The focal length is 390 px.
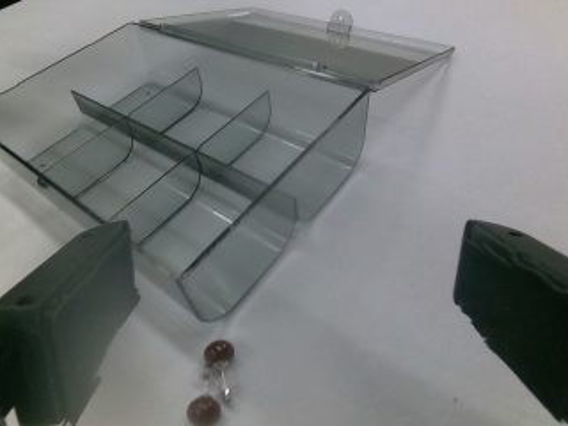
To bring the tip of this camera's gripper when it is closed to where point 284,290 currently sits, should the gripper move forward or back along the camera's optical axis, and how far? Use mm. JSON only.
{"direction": "forward", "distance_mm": 51}

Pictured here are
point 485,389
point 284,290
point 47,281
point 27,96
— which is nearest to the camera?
point 47,281

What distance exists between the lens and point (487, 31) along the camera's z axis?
0.285 meters

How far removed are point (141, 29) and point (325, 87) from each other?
0.471 ft

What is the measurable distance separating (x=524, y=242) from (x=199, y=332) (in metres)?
0.118

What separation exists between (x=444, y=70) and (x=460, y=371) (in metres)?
0.196

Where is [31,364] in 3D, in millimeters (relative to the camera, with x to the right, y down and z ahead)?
(-40, 24, 58)

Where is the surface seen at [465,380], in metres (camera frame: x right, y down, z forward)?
(0.062, 0.058, 0.136)

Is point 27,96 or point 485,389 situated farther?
point 27,96

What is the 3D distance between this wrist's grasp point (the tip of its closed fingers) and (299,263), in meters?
0.061

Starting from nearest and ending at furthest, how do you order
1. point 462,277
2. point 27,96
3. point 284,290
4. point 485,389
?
point 462,277
point 485,389
point 284,290
point 27,96

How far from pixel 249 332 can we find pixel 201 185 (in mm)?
84

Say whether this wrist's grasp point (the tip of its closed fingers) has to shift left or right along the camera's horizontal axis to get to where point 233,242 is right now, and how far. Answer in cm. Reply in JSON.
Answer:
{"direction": "left", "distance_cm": 2.0}

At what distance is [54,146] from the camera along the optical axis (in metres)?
0.245

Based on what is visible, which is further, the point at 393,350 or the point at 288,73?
the point at 288,73

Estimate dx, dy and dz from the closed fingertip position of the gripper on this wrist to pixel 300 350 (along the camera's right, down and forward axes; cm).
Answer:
(0.4, 4.6, 3.4)

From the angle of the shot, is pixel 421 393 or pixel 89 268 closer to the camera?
pixel 89 268

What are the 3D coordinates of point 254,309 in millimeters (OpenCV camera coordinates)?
(-12, 40, 159)

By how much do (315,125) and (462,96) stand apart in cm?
9.5

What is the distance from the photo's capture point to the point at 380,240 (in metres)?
0.176

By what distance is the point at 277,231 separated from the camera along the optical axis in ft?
0.528

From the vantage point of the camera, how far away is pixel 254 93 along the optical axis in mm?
230

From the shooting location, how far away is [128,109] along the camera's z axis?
0.265 meters

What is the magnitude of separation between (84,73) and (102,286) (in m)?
0.220

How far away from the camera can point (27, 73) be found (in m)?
0.319

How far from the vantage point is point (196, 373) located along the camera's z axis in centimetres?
14.4

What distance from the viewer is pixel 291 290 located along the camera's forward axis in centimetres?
16.3
